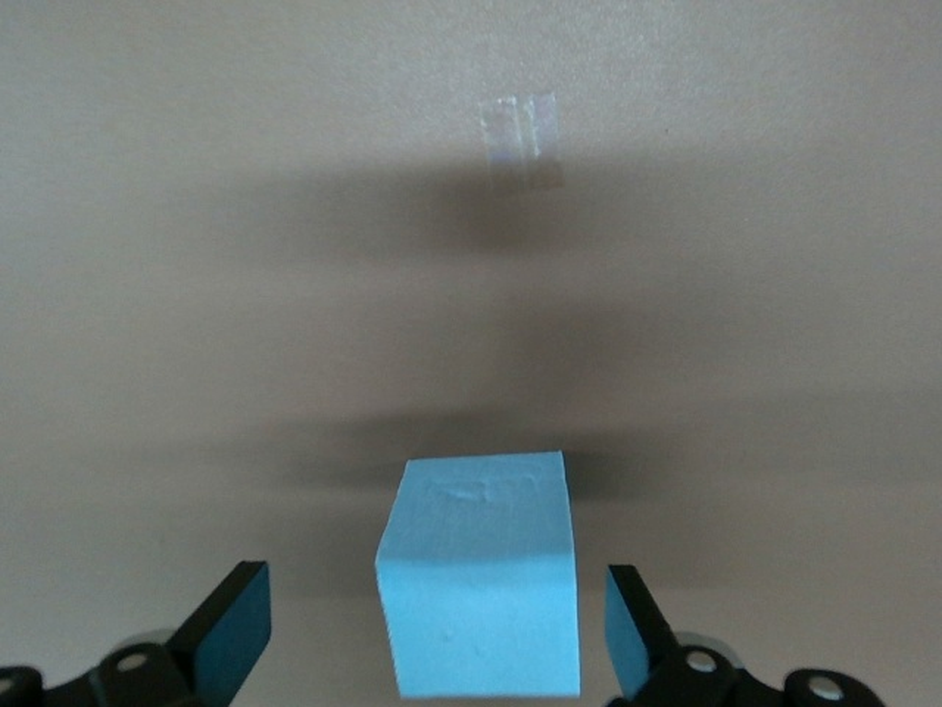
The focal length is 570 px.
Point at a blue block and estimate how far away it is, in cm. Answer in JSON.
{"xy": [476, 558], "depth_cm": 17.7}
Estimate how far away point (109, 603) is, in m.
0.273
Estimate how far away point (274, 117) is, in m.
0.187
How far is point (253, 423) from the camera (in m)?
0.231
